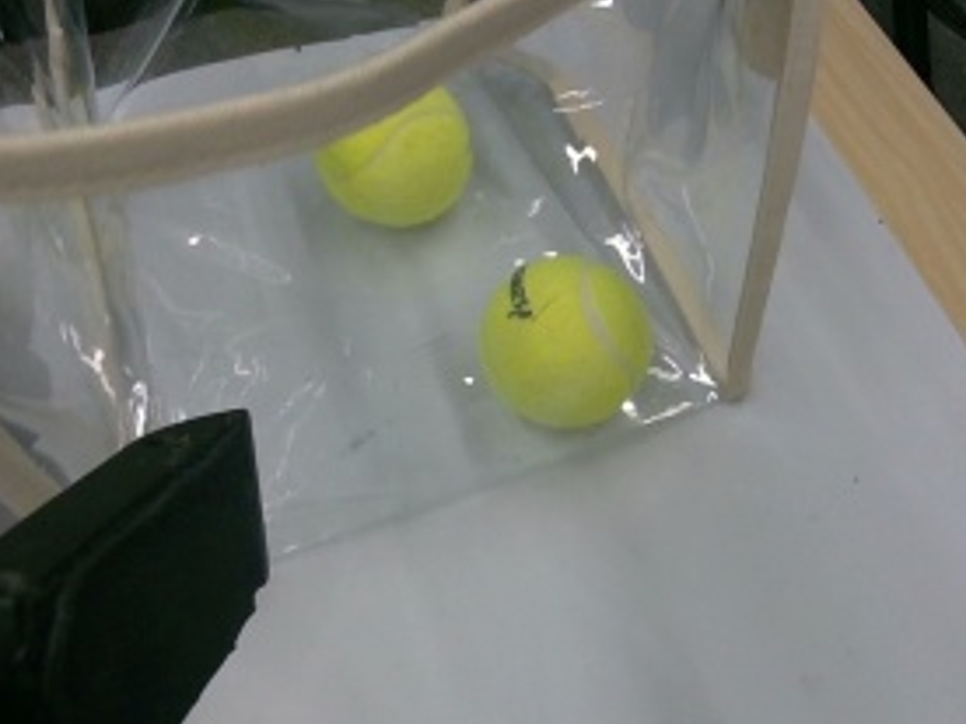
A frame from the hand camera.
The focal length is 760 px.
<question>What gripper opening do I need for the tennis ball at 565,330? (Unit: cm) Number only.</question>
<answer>6.2</answer>
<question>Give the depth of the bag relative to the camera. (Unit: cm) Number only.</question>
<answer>33.7</answer>
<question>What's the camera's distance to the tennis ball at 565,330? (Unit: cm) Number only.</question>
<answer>27.3</answer>
